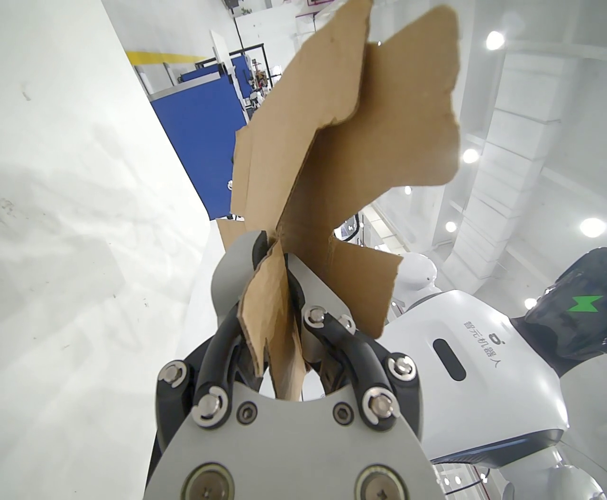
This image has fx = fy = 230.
* **far object the spot at pixel <189, 225> vs the spot at pixel <244, 90>:** spot at pixel <244, 90>
* **closer: the spot at pixel <538, 151> or the spot at pixel <189, 279>:** spot at pixel <189, 279>
* **relative depth the spot at pixel <484, 247> wrt the spot at pixel <490, 377> (centimeters):** 309
* **the spot at pixel <188, 332> distance from viewpoint (centimeters):** 42
* **Euclidean the spot at pixel <244, 90>–the spot at pixel <484, 247> (centimeters):** 398
